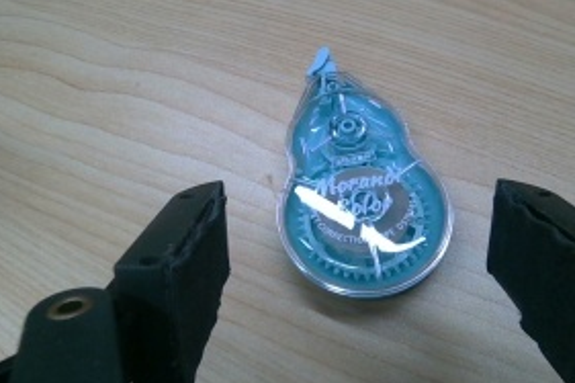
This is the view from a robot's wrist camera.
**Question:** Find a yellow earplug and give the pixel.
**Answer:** I don't see a yellow earplug.

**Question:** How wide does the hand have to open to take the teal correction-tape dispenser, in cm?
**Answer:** 4.9 cm

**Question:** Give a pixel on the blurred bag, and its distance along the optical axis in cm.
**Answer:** This photo doesn't show any blurred bag.

